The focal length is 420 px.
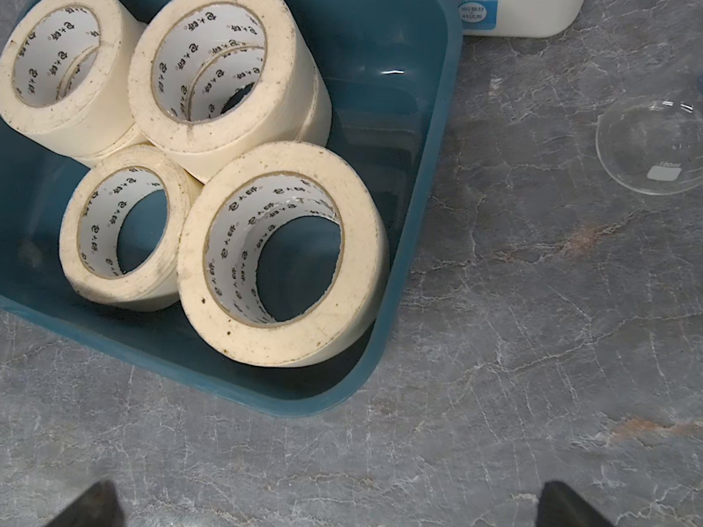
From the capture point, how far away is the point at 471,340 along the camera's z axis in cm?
26.2

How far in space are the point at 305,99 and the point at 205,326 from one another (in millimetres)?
145

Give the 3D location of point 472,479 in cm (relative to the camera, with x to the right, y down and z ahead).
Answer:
(6.8, 11.4, 24.5)

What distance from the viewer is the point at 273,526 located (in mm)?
264

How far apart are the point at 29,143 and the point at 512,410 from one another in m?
0.419

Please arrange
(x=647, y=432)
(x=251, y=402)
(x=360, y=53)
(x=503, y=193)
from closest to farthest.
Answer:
(x=251, y=402) → (x=647, y=432) → (x=503, y=193) → (x=360, y=53)

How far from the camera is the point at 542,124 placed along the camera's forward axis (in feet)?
0.925

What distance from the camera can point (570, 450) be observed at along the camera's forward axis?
0.238 metres

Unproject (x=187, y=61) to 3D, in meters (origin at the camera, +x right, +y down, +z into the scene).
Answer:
(-0.114, -0.131, 0.288)

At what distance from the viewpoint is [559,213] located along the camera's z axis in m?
0.267

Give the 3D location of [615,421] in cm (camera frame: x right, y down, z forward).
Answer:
(14.0, 7.9, 23.6)

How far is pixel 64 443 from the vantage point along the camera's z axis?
313 mm

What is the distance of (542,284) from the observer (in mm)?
260

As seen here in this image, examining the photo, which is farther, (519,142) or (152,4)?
(152,4)

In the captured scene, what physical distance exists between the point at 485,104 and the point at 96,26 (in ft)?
0.954

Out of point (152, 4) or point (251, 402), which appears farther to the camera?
point (152, 4)

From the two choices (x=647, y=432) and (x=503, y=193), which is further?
(x=503, y=193)

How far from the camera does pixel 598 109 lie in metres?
0.276

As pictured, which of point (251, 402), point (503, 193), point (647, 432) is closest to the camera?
point (251, 402)

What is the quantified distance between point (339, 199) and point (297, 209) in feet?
0.236

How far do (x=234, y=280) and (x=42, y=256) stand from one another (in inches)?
8.69

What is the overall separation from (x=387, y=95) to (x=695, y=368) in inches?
9.38

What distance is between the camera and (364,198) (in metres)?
0.217
